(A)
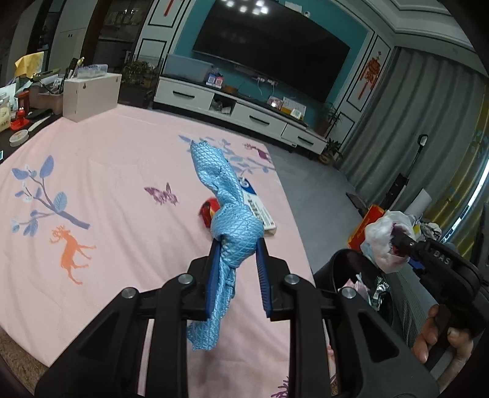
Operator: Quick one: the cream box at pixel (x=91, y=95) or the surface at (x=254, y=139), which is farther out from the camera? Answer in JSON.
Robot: {"result": "surface at (x=254, y=139)"}
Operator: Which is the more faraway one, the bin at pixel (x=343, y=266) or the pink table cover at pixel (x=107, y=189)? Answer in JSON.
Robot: {"result": "bin"}
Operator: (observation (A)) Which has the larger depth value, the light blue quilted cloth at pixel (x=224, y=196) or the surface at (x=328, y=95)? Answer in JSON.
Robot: {"result": "surface at (x=328, y=95)"}
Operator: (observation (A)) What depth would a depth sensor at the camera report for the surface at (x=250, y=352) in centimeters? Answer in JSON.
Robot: {"result_cm": 15.6}
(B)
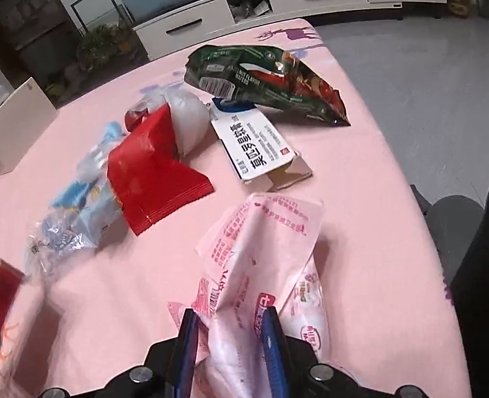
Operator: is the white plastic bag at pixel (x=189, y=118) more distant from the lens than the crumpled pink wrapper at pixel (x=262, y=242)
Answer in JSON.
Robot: {"result": true}
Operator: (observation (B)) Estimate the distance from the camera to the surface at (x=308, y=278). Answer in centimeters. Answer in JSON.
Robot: {"result_cm": 13.1}
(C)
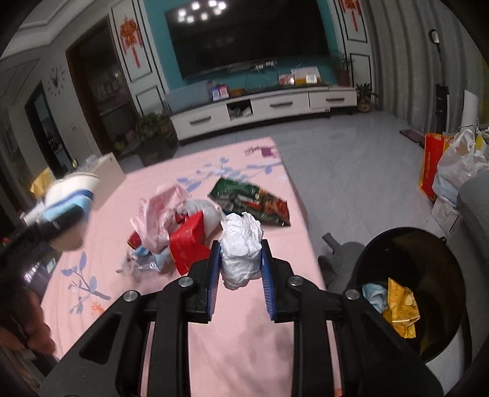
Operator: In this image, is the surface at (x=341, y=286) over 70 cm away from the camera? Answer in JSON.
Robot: {"result": false}
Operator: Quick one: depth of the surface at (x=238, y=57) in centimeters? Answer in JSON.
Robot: {"result_cm": 160.6}
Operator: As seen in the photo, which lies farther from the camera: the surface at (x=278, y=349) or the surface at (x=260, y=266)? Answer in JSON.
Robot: {"result": "surface at (x=278, y=349)"}
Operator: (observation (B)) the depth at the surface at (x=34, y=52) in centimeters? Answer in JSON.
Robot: {"result_cm": 227.2}
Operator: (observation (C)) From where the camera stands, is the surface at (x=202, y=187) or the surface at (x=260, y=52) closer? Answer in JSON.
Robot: {"result": "surface at (x=202, y=187)"}
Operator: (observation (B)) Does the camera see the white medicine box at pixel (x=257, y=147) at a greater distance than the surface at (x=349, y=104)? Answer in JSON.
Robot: {"result": false}
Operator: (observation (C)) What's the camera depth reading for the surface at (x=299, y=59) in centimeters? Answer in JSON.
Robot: {"result_cm": 161.9}
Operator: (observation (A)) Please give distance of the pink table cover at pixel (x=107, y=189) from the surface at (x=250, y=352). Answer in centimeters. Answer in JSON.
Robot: {"result_cm": 30.4}
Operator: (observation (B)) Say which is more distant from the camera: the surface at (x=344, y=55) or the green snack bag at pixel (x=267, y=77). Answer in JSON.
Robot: {"result": "surface at (x=344, y=55)"}
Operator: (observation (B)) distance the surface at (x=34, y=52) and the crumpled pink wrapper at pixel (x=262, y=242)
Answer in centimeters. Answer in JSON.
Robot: {"result_cm": 344.8}
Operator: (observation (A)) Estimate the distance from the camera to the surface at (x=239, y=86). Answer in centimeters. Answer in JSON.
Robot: {"result_cm": 188.4}
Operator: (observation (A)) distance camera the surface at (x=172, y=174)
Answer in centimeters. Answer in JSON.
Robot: {"result_cm": 34.5}
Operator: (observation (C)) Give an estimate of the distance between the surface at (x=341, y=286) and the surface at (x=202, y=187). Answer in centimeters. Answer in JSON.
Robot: {"result_cm": 40.2}
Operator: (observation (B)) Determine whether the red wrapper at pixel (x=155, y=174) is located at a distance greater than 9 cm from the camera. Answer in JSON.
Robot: {"result": true}
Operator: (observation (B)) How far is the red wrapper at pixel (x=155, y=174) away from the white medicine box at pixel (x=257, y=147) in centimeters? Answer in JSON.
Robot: {"result_cm": 7.5}
